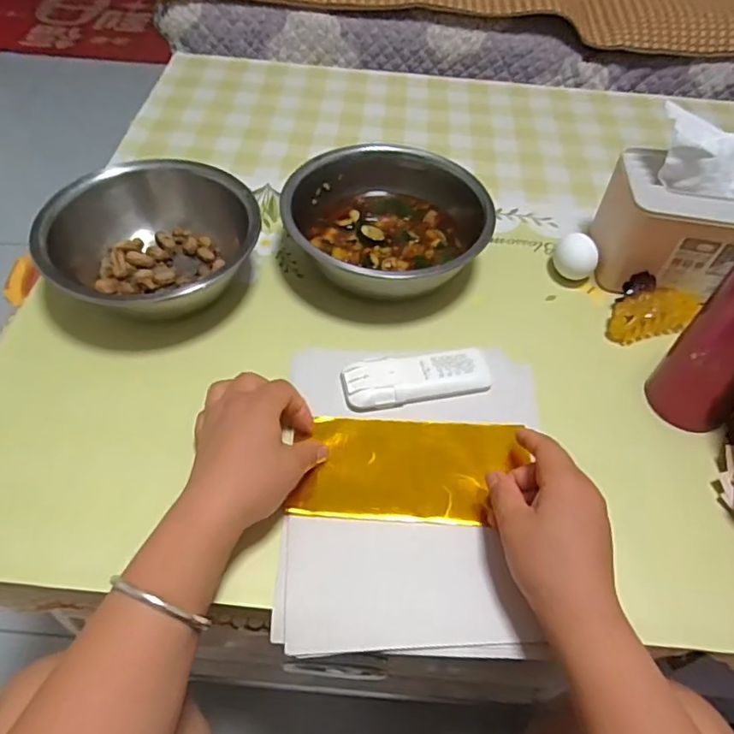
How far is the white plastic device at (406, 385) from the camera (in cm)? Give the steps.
Edges: (342, 388), (489, 367)
Real span ~ 12.7 cm
Span in pixels = sqrt((489 - 342)**2 + (388 - 367)**2) = 148 px
Focal length ~ 580 px
Depth = focal length * real span / span in pixels = 580 * 12.7 / 148 = 49.8 cm
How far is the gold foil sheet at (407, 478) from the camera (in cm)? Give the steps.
Edges: (285, 510), (529, 455)
Real span ~ 19.3 cm
Span in pixels = sqrt((529 - 285)**2 + (510 - 455)**2) = 250 px
Depth = focal length * real span / span in pixels = 580 * 19.3 / 250 = 44.8 cm
